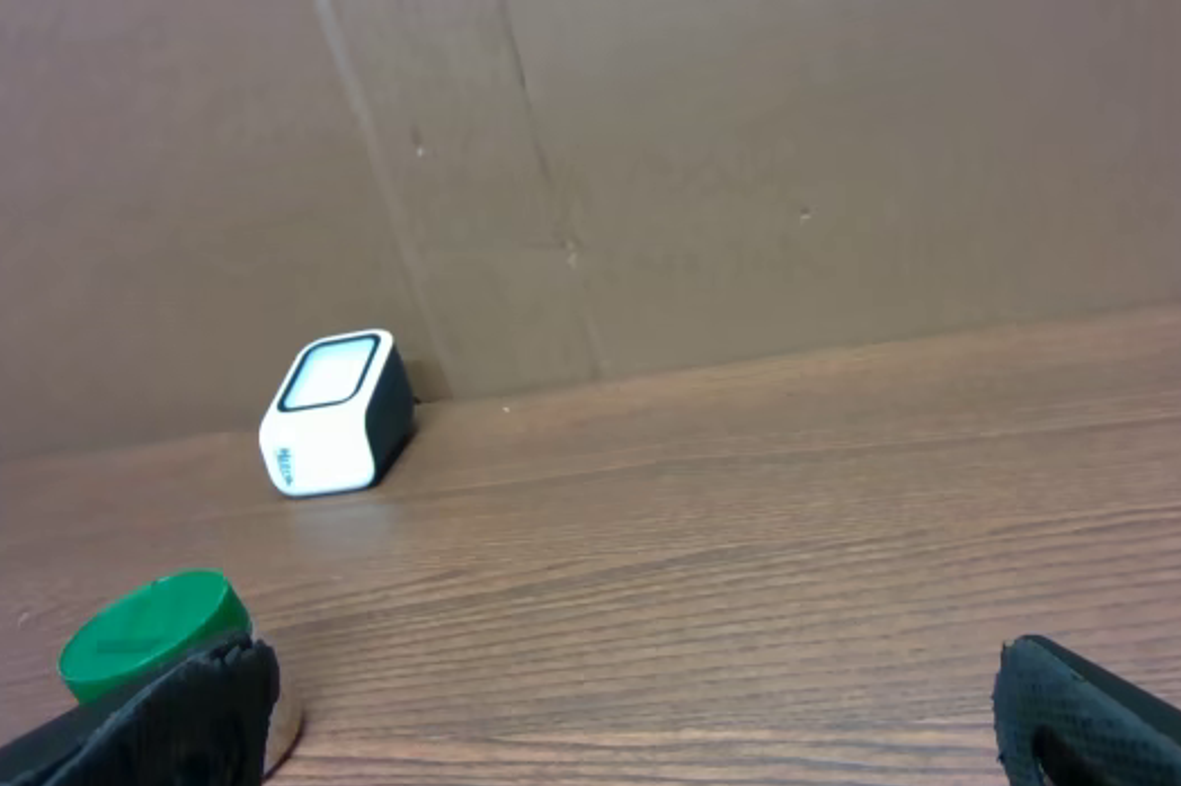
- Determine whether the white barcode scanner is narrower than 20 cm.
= Yes.
